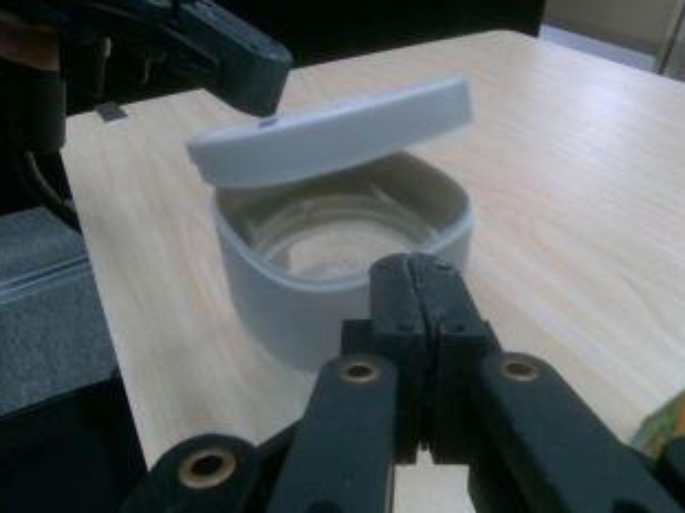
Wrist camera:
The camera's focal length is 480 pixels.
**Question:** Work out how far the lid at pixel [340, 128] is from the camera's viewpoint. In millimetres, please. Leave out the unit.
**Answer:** 150

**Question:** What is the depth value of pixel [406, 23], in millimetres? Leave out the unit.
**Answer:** 1074

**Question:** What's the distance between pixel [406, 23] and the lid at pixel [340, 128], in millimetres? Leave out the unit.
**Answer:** 1055

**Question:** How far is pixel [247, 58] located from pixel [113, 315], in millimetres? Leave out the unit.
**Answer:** 166

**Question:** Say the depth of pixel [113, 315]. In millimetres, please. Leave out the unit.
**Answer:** 262

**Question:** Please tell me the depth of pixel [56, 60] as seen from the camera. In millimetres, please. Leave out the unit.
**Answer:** 195

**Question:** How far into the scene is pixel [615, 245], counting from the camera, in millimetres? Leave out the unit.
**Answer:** 289

